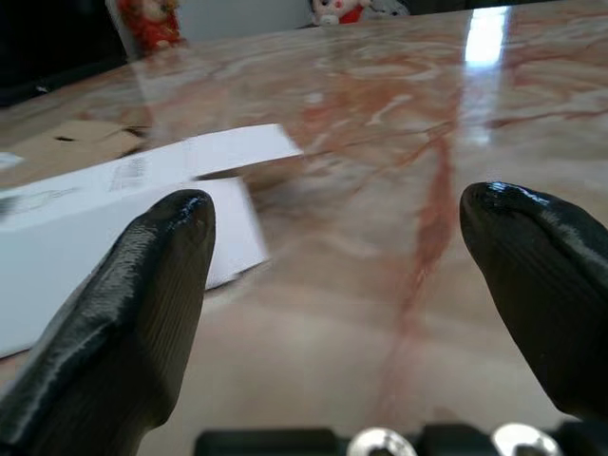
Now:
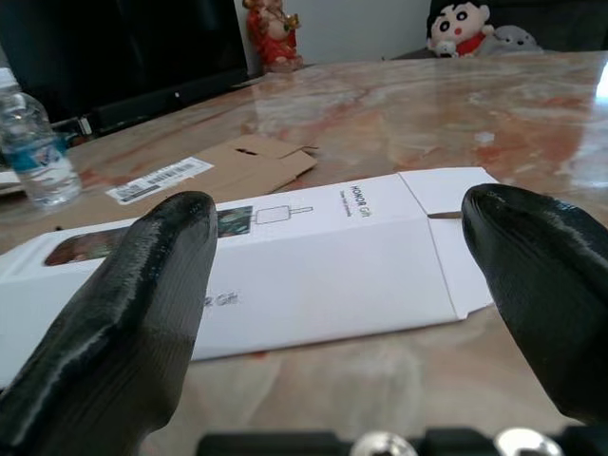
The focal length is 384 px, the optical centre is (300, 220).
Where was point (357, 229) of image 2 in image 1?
[114, 203]
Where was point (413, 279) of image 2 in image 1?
hidden
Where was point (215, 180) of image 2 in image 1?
[16, 174]
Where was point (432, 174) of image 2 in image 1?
[222, 136]
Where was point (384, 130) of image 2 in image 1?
[224, 102]
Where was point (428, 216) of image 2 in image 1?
[197, 178]
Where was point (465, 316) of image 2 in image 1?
[230, 278]
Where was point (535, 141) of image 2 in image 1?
[359, 97]
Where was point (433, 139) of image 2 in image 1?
[267, 105]
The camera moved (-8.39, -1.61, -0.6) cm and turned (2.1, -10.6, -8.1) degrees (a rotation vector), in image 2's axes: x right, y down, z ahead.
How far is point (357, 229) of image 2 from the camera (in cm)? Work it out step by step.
Same point in image 1: (114, 203)
Lens distortion: small
With the camera's turn undone = (114, 203) rotated by (-2.1, 10.6, 8.1) degrees = (198, 198)
Shift in x = 198 - 357 = -159 px
Pixels from centre = 198 - 300 = -102 px
Depth = (focal length × move right - pixels from centre × move ahead) / shift = (384 × (-8.39) - (-102) × (-0.6)) / (-159) = (-3221.76 - 61.2) / (-159) = -3282.96 / (-159) = 20.6 cm
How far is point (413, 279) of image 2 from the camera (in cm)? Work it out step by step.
Same point in image 1: hidden, so can't triangulate
Depth ≈ 19.3 cm
